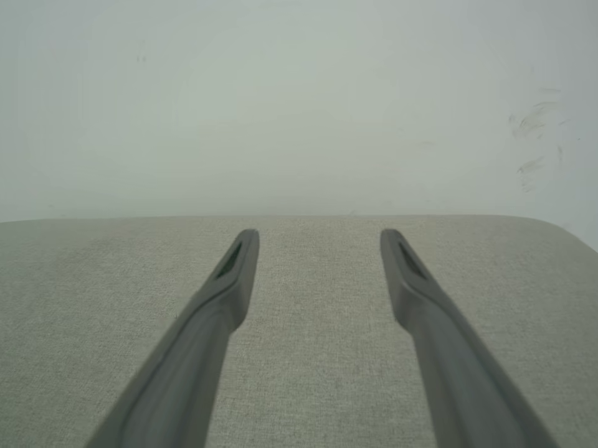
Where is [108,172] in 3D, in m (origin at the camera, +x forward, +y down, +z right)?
(0.724, -0.121, -0.446)

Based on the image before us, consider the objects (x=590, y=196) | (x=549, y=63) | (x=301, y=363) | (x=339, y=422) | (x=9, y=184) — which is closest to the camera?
(x=339, y=422)

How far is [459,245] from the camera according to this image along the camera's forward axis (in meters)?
0.395

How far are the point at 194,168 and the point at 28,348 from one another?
46.4 cm

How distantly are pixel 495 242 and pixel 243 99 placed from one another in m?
0.506

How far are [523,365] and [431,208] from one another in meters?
0.456

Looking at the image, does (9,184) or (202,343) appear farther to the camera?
(9,184)

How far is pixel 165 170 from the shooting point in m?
0.698

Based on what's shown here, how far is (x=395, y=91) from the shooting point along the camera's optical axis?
0.555m

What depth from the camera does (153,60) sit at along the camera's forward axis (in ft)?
1.922

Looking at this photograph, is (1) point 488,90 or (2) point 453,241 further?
(1) point 488,90

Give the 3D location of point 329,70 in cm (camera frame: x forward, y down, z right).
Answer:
(55.3, -28.5, 5.6)

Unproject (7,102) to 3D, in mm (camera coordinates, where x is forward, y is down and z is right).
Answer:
(671, -270, -650)

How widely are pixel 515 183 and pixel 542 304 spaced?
1.336 feet

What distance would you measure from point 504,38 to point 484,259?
16.06 inches

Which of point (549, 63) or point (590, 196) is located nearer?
point (549, 63)

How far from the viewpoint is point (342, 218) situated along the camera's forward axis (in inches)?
19.33

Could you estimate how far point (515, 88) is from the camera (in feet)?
1.717

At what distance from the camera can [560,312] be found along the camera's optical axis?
286 millimetres

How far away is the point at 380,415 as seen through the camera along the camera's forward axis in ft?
0.715

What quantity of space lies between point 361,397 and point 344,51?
0.540m

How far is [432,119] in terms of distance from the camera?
56.9cm

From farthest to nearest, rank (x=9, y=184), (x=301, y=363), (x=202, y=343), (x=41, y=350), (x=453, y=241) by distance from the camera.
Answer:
1. (x=9, y=184)
2. (x=453, y=241)
3. (x=41, y=350)
4. (x=301, y=363)
5. (x=202, y=343)
